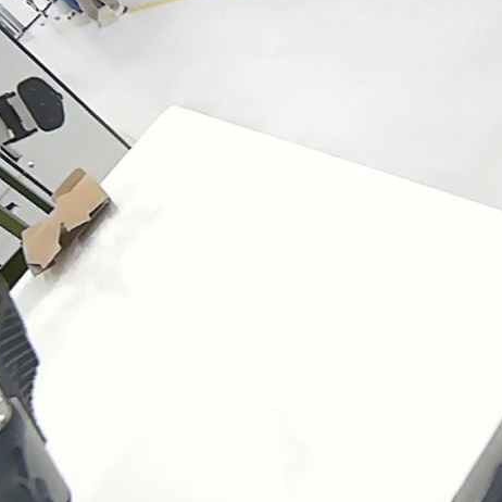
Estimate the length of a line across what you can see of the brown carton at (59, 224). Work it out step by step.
Actual span ≈ 15.3 cm
Edges: (27, 263), (96, 180)
Apparent span = √((96 − 27)² + (263 − 180)²) = 108 px
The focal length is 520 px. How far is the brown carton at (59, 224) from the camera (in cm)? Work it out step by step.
Distance from the camera = focal length × actual span ÷ apparent span = 520 × 15.3 ÷ 108 = 73.7 cm
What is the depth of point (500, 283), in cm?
30.7
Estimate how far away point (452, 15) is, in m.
1.72
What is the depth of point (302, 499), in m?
0.30
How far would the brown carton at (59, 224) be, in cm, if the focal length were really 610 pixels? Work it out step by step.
Distance from the camera = focal length × actual span ÷ apparent span = 610 × 15.3 ÷ 108 = 86.4 cm
